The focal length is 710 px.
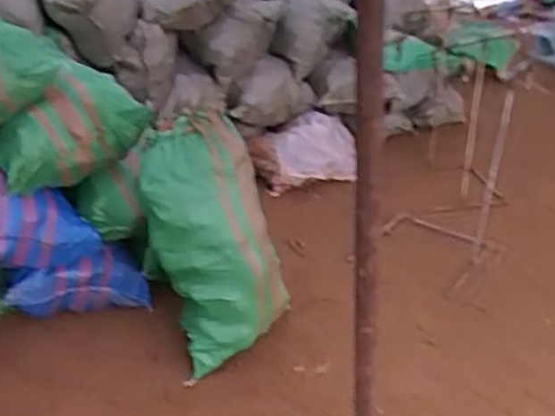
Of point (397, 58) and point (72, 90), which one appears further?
point (397, 58)

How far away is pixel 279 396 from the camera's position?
1.837 meters

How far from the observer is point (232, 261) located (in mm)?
1805

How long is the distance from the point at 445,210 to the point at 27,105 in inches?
59.58

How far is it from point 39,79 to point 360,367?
113.7cm

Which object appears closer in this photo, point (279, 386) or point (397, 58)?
point (279, 386)

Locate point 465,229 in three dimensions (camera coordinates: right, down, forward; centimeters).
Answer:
(68.0, 7.8, 256.4)

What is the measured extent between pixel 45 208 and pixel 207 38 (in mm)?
1229

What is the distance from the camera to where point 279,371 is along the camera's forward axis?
6.324 ft

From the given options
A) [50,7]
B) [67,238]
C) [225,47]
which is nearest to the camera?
[67,238]

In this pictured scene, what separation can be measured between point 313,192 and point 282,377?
3.755 ft

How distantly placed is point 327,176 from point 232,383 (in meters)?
1.227

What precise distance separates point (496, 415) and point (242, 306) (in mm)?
747

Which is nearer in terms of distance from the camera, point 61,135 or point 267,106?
point 61,135

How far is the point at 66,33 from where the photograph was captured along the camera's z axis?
2596 mm

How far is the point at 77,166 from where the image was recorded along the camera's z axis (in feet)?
6.216

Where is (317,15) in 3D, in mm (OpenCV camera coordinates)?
(153, -738, 2764)

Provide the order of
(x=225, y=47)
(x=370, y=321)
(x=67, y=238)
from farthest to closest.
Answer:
(x=225, y=47) > (x=67, y=238) > (x=370, y=321)

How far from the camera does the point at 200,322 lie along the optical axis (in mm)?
1932

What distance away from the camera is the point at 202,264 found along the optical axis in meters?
1.828

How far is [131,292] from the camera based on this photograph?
2.193 m

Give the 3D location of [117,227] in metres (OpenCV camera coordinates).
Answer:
(-0.472, 0.058, 2.078)

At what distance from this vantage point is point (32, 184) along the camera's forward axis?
6.449 ft
